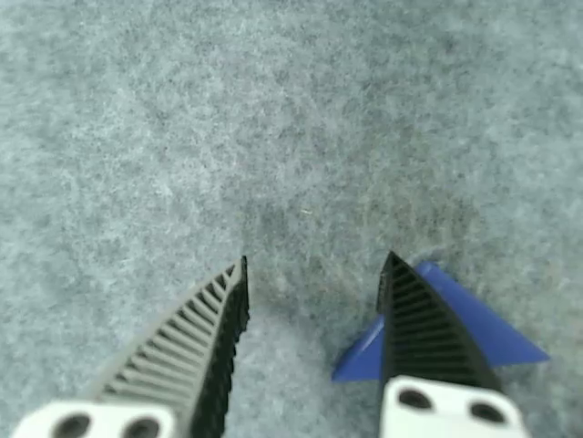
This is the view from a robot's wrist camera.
- How far are the dark blue triangle at x=483, y=328 and point x=140, y=176 from each other?
- ~0.120 metres.
- From the camera's point of view, is the dark blue triangle at x=483, y=328 more than 0.06 metres away? Answer yes or no.
- Yes.
- So how far away from us is point x=515, y=273 in this picture?
- ~0.138 metres.
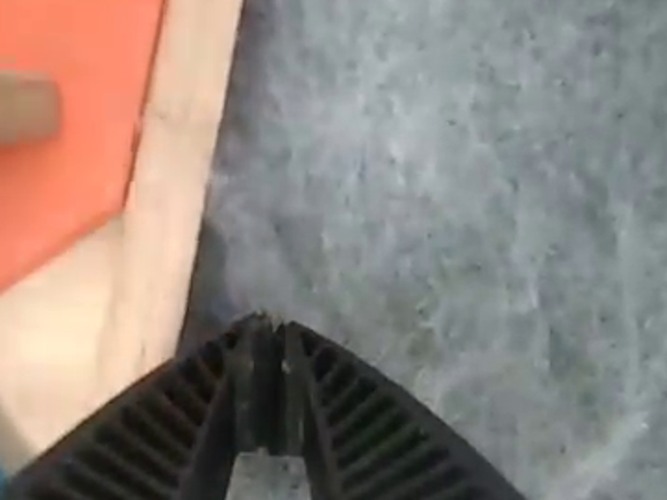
- How far are point x=465, y=108 and the counter at x=554, y=45 from each other?
- ~0.017 metres.
- From the camera's point of view, is the counter at x=554, y=45 more than 0.063 metres away? Answer yes or no.
- Yes.
- So how far away from us is point x=504, y=423 in this picture?
- ~0.131 metres.
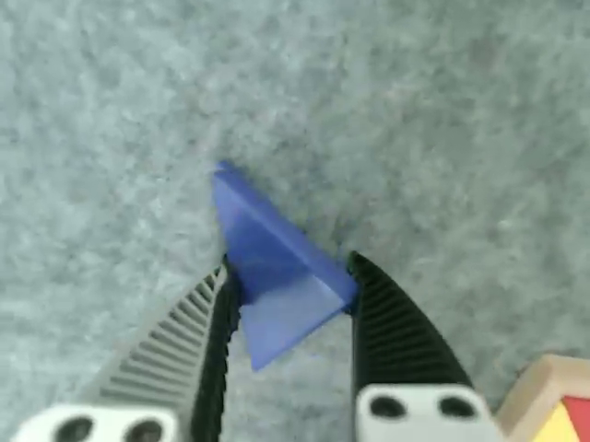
- How far are the grey carpet at x=442, y=110 and the dark blue triangle at x=267, y=263 from each other?
- ~0.058 metres.
- From the camera's point of view, is point x=129, y=67 more than 0.06 metres away? Answer yes or no.
- Yes.
- So how far away from us is point x=97, y=196 in this picture?
- ~0.106 metres.
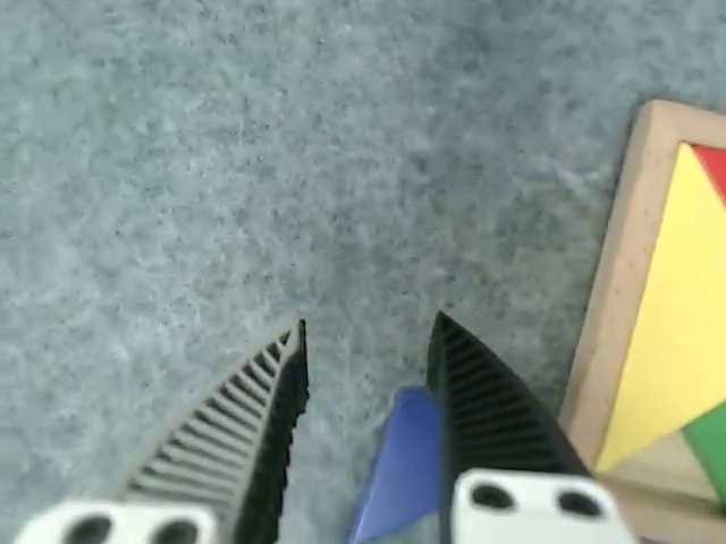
- How far are point x=598, y=147 and the wooden tray at x=618, y=317 from each other?
- ~0.052 metres.
- From the camera's point of view, is point x=179, y=283 more than 0.09 metres away? Answer yes or no.
- Yes.
- So how far away from us is the wooden tray at x=618, y=317 in this picture?
- ~0.149 metres.
